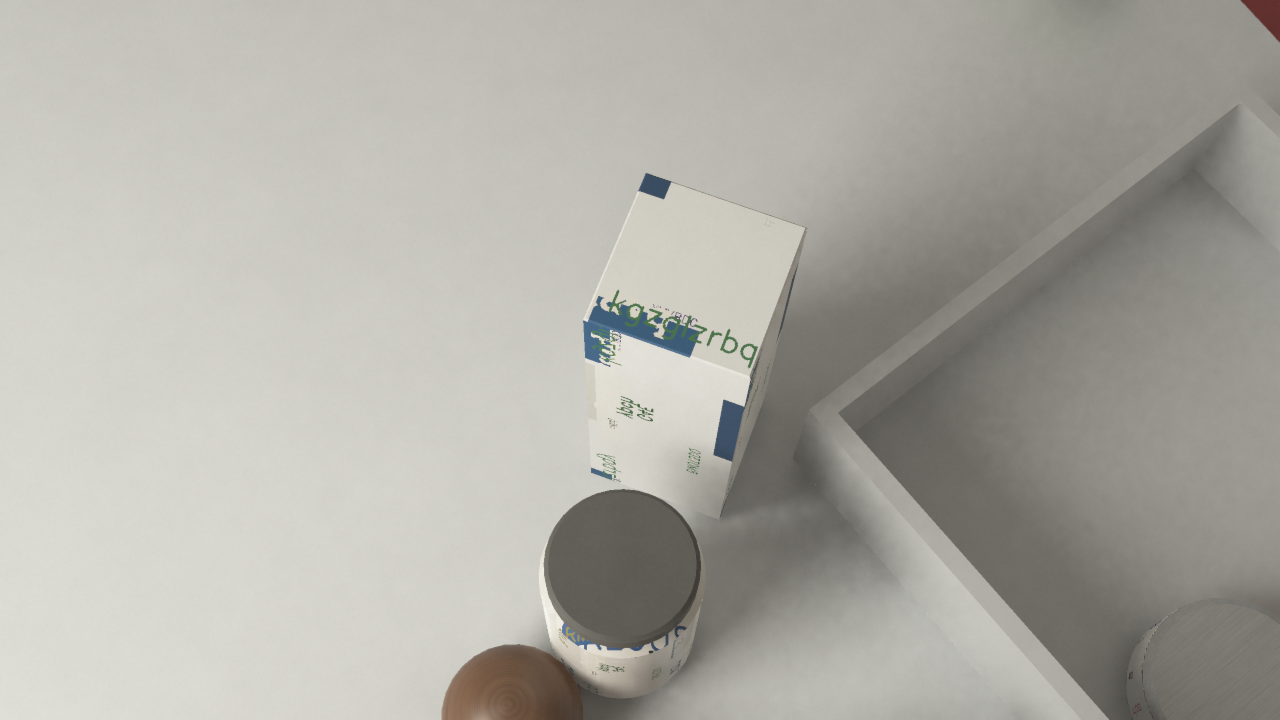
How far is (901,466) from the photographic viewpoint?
2.667ft

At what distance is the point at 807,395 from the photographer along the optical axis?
0.830 meters

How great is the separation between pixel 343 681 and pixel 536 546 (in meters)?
0.117

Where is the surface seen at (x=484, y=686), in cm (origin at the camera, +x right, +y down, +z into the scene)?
(-7.1, 14.9, 70.8)

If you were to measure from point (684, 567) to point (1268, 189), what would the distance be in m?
0.408

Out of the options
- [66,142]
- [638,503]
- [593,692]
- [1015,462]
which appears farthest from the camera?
[66,142]

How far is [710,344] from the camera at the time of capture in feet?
2.030

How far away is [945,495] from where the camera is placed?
80.7 cm

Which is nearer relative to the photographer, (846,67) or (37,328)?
(37,328)

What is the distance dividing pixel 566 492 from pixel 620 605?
16.0 cm

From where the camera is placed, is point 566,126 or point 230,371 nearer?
point 230,371

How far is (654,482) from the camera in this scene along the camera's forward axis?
78.6cm

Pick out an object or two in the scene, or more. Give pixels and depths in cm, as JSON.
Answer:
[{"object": "box", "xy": [685, 341], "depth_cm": 61.9}]

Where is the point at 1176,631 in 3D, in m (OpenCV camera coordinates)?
(0.258, 0.131, 0.747)

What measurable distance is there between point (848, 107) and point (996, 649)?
32.9 cm

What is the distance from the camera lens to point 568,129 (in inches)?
34.96

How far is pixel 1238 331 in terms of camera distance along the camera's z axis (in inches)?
33.23

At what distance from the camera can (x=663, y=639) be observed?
668mm
